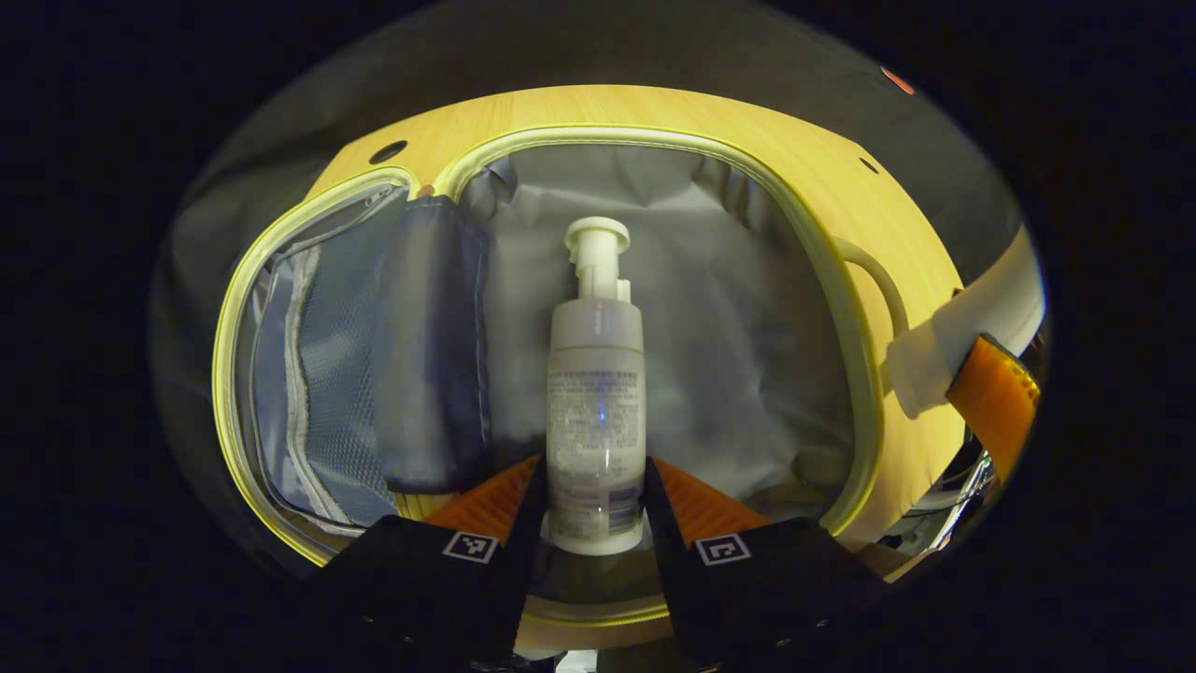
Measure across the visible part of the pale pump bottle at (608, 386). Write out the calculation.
Actual span ~ 4.0 cm
Opposite edges: (548, 386), (645, 386)
Span in the image = 645 - 548 = 97 px
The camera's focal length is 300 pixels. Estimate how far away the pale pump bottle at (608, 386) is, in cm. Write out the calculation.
Distance from the camera = focal length * actual span / span in the image = 300 * 4.0 / 97 = 12.4 cm
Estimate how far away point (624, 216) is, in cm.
20.7
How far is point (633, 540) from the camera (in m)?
0.103
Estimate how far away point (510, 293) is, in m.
0.170
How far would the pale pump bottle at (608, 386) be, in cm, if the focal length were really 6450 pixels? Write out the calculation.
Distance from the camera = focal length * actual span / span in the image = 6450 * 4.0 / 97 = 266.0 cm
